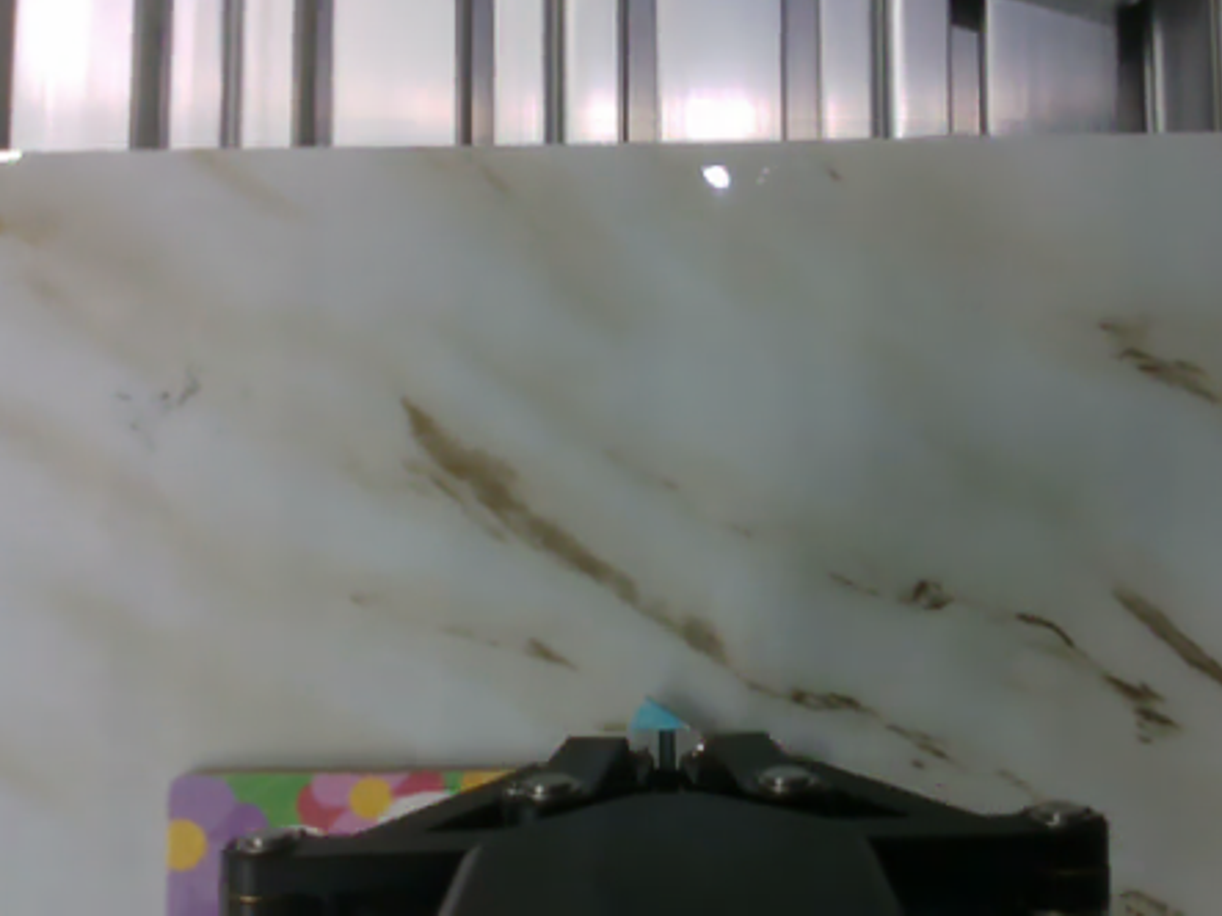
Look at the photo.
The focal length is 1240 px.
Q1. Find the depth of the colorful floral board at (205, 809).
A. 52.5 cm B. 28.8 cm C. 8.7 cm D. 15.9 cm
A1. B

